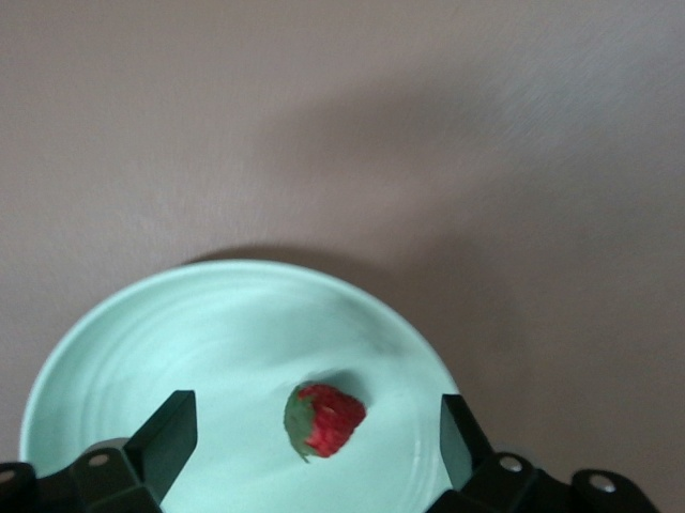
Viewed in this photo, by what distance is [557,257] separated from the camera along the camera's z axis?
0.196 m

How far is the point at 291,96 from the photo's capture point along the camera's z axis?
0.180m

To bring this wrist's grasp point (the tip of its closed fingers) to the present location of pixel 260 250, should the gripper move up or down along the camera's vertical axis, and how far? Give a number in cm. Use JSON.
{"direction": "up", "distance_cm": 6.7}

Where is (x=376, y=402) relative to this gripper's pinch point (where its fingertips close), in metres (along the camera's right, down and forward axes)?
(0.025, 0.006, 0.035)

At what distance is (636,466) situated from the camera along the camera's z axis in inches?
8.56

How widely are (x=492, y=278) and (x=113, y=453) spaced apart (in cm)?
16.4

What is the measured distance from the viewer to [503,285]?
0.198 metres

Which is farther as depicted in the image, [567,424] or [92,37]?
[567,424]

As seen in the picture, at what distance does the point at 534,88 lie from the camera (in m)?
0.182

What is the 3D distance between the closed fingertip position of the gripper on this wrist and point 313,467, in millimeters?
59

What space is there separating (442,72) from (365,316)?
0.112 metres

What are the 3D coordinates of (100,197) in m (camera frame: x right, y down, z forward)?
(-0.111, -0.029, 0.186)

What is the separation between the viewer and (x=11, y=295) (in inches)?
7.61

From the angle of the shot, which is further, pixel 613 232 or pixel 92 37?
pixel 613 232

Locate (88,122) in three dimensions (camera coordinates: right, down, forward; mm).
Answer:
(-113, -61, 180)

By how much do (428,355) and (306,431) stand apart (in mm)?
62

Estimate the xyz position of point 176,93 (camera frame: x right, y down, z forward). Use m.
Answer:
(-0.074, -0.073, 0.179)

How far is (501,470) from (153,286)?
143mm

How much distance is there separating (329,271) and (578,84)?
5.49 inches

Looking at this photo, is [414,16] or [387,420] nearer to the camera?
[414,16]

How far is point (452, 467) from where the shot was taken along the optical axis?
0.436 ft

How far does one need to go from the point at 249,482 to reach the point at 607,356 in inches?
7.49

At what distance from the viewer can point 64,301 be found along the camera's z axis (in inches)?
7.66

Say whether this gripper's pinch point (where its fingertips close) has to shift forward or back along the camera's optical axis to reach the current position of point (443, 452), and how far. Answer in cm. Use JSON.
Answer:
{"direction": "back", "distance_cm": 1.9}

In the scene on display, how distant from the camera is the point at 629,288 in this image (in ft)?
0.656
